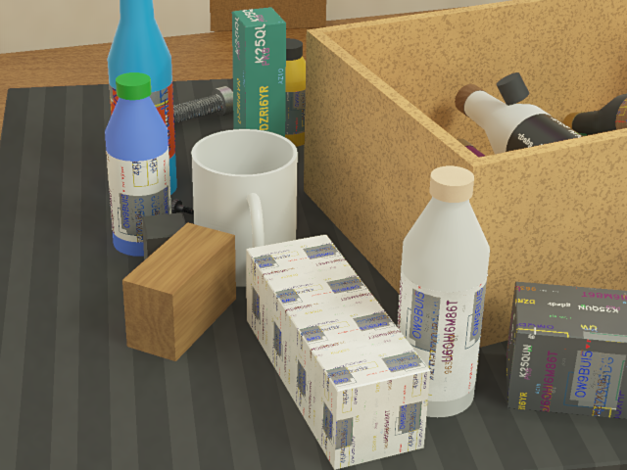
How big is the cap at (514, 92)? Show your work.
Physical size ≈ 2.5 cm
Endpoints: (506, 77), (519, 101)
Apparent size = √((519 - 506)² + (101 - 77)²) = 27 px
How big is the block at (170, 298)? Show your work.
Physical size ≈ 12.4 cm
Endpoints: (127, 342), (234, 235)
Apparent size = √((234 - 127)² + (342 - 235)²) = 151 px
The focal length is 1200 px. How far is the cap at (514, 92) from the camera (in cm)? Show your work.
Distance from the camera = focal length · physical size / apparent size = 1200 · 2.5 / 27 = 111.1 cm
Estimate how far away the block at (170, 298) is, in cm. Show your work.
Distance from the camera = focal length · physical size / apparent size = 1200 · 12.4 / 151 = 98.5 cm
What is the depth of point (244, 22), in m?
1.07
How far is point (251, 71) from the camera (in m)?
1.08
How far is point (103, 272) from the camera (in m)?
1.06
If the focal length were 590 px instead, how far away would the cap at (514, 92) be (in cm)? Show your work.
Distance from the camera = focal length · physical size / apparent size = 590 · 2.5 / 27 = 54.6 cm
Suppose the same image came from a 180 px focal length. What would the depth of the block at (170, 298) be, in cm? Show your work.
Distance from the camera = focal length · physical size / apparent size = 180 · 12.4 / 151 = 14.8 cm
